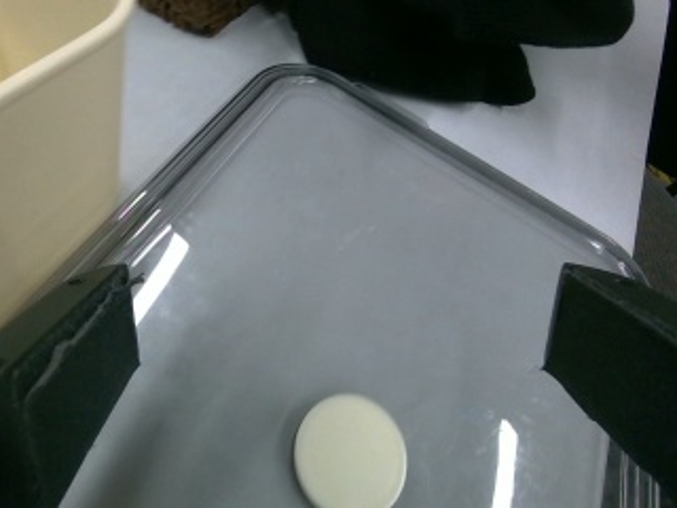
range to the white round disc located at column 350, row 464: 135mm.
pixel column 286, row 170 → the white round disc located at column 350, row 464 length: 111mm.
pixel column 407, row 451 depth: 147mm.
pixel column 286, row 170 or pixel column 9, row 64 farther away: Pixel column 286, row 170.
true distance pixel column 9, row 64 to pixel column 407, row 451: 178mm.
